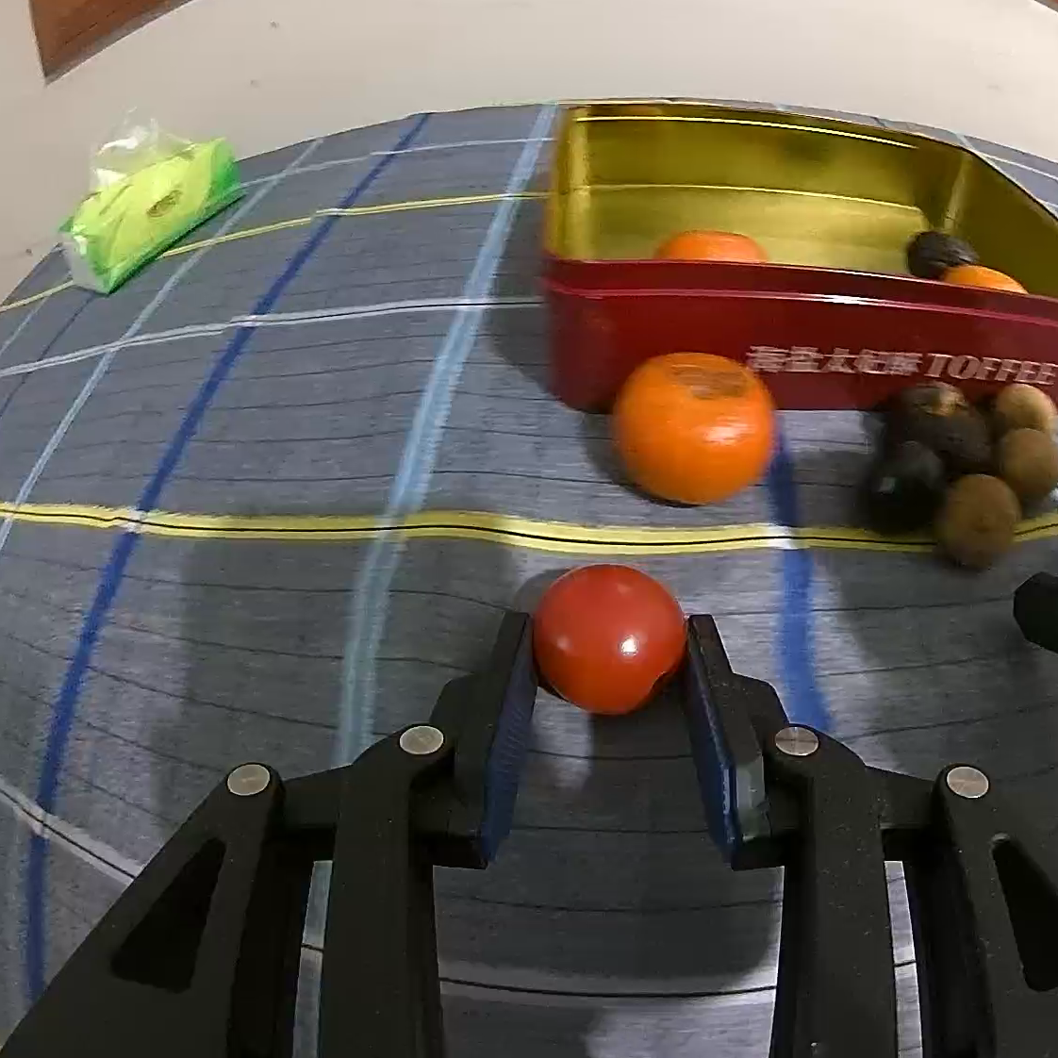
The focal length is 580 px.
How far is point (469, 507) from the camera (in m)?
0.154
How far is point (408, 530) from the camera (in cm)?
15.0
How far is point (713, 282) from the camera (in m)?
0.144
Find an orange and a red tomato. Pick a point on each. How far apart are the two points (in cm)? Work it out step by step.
Orange: pixel (694, 422), depth ≈ 13.6 cm
Red tomato: pixel (610, 631), depth ≈ 10.4 cm
Difference across the image ≈ 4.6 cm
Depth difference = 13.6 - 10.4 = 3.2 cm
Distance = √(difference across the image² + depth difference²) = √(4.6² + 3.2²) = 5.6 cm
